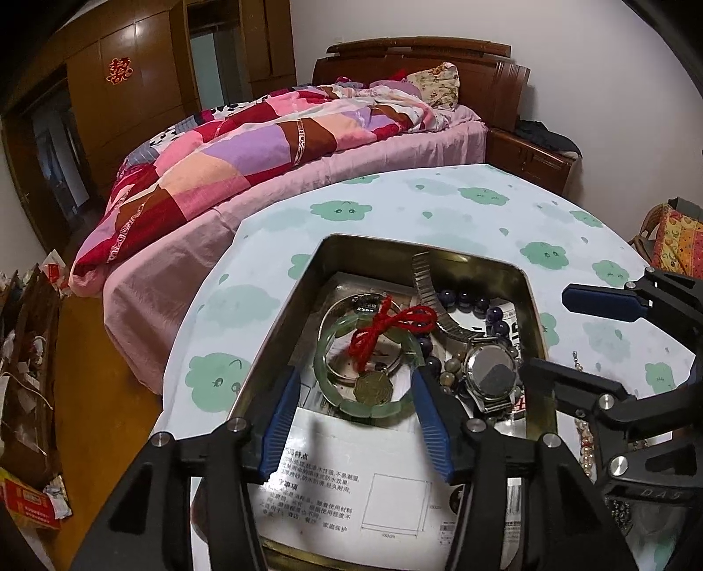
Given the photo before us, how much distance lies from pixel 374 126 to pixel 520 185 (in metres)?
0.816

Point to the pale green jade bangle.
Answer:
(327, 387)

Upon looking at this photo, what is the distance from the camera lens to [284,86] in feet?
7.891

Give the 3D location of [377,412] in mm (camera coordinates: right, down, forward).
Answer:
(12, 58, 134)

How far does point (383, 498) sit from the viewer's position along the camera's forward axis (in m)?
0.111

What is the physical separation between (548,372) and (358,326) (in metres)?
0.108

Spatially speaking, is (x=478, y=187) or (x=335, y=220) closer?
(x=335, y=220)

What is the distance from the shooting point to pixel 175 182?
56.9 centimetres

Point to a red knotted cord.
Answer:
(380, 320)

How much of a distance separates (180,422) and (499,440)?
0.574ft

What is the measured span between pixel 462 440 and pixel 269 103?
1.252 metres

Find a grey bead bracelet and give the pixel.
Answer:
(451,371)

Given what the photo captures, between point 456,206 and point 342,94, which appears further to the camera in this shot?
point 342,94

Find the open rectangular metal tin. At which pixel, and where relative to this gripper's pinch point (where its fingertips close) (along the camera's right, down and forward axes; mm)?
(281,316), offset (-38, -27, 7)

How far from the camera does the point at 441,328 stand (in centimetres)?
16.8

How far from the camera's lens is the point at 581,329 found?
6.87 inches

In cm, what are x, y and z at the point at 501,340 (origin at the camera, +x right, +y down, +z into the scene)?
(9.0, 2.3, 14.8)

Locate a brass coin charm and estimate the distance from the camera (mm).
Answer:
(371, 387), 150 mm

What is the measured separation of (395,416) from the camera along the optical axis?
14.3 cm

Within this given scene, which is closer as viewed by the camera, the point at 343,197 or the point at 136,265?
the point at 343,197

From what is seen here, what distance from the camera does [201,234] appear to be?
1.943ft

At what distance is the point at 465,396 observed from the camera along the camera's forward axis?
14.1cm
